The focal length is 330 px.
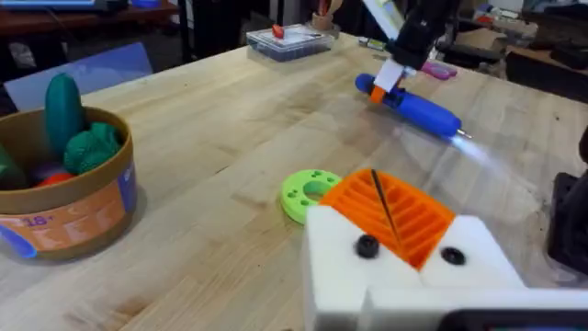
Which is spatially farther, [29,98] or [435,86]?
[29,98]

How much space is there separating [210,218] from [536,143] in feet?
1.910

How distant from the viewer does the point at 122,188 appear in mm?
315

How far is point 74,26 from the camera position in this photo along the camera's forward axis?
3.988ft

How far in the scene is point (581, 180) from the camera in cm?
39.9

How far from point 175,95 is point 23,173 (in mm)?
326

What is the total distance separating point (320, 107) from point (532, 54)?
127.9cm

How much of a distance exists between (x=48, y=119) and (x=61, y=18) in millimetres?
1165

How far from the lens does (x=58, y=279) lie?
0.993 feet

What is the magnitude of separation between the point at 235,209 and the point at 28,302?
20.4cm

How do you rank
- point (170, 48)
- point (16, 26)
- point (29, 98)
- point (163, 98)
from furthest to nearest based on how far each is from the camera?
point (170, 48) > point (29, 98) > point (16, 26) > point (163, 98)

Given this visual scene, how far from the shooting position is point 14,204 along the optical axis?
25.5 centimetres

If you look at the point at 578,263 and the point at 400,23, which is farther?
the point at 400,23

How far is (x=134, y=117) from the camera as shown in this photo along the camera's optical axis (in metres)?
0.532

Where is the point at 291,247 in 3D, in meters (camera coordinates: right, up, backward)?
(0.000, -0.084, -0.358)

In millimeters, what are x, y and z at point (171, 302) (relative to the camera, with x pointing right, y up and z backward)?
(-106, -119, -296)

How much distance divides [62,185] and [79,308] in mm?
108

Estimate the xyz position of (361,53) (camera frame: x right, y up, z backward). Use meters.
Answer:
(0.188, 0.308, -0.895)

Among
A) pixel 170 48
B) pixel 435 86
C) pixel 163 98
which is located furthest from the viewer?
pixel 170 48

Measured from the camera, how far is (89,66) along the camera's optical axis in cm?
141.6

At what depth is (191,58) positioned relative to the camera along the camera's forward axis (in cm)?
288.8

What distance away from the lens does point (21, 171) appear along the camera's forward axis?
1.014 feet

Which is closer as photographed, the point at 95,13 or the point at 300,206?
the point at 300,206
